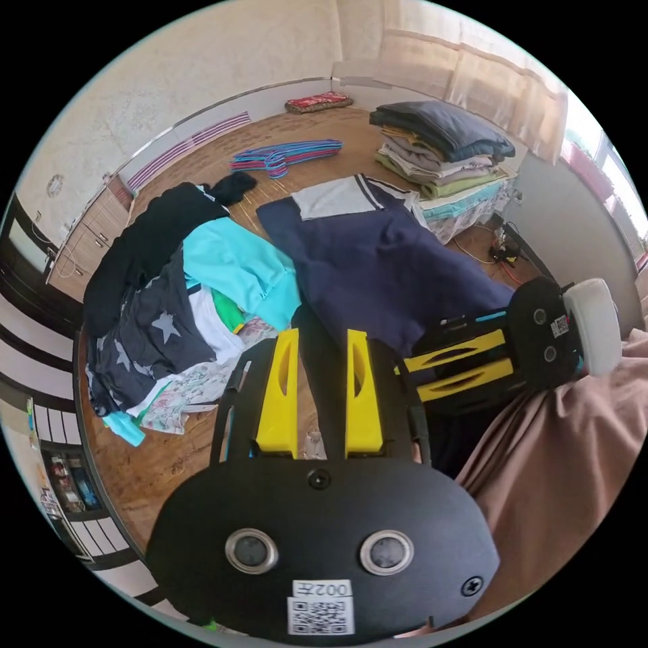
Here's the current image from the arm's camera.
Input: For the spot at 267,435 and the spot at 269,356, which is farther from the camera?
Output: spot at 269,356
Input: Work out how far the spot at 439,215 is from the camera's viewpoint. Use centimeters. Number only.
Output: 48.4
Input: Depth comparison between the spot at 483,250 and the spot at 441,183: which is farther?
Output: spot at 483,250
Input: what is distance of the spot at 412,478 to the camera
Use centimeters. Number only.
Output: 4.4
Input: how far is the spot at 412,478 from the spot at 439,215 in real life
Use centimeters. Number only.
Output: 68.7
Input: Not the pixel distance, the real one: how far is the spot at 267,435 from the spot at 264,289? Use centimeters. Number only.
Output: 32.0
